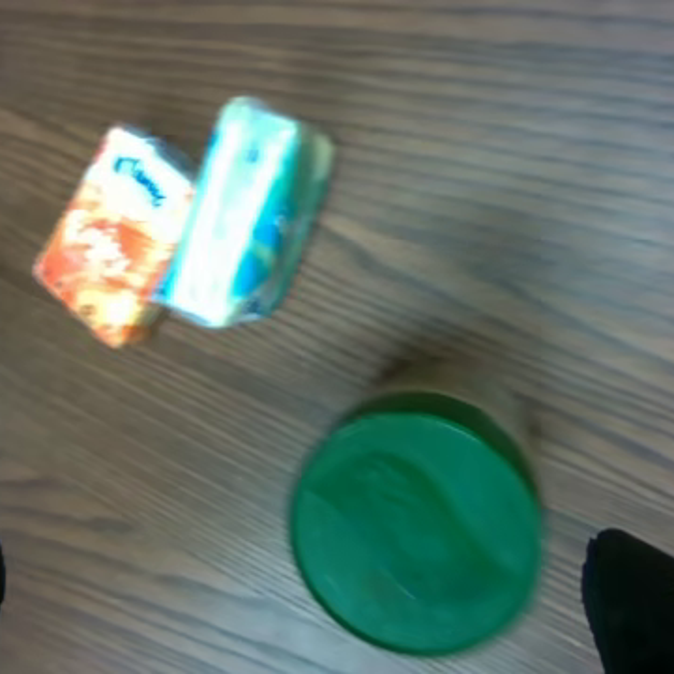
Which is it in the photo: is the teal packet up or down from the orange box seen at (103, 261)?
Up.
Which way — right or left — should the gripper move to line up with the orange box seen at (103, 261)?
Left.
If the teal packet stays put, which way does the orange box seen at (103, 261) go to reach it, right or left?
Right.
